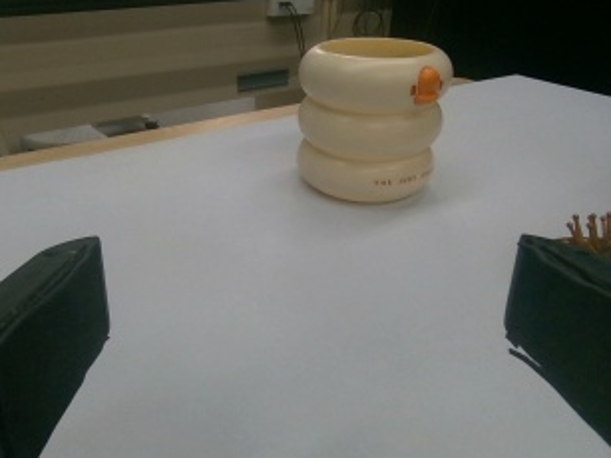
**Estimate the camera's range to the cup at 375,118. Roughly is fine.**
283 millimetres.

**Estimate the camera's range to pixel 96,212. Roughly is fine.**
295 millimetres.

**Estimate the camera's range to pixel 403,110. Roughly is fine.**
278 millimetres.

**Estimate the camera's range to pixel 152,88. Roughly is fine.**
1390 millimetres.

**Estimate the camera's range to pixel 205,387. Roughly is fine.**
179 millimetres.

**Estimate the camera's range to pixel 440,349. Roughly is fine.**
206 millimetres.

